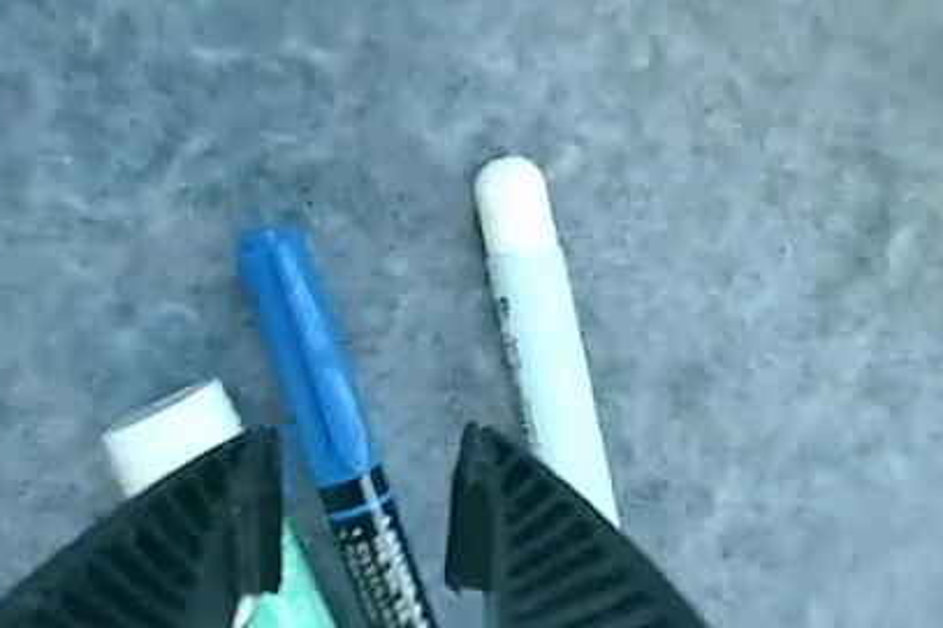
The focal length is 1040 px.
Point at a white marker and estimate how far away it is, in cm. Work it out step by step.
Position in the image: (527, 274)
Opposite edges: (506, 351), (579, 336)
Span in pixels = sqrt((579 - 506)^2 + (351 - 336)^2) = 75 px
Physical span ≈ 1.2 cm
Depth = focal length * physical span / span in pixels = 1040 * 1.2 / 75 = 16.6 cm
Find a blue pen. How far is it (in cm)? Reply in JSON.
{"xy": [279, 274], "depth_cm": 16.1}
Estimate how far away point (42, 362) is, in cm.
16.9
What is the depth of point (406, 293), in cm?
17.2
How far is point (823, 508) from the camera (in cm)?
17.7
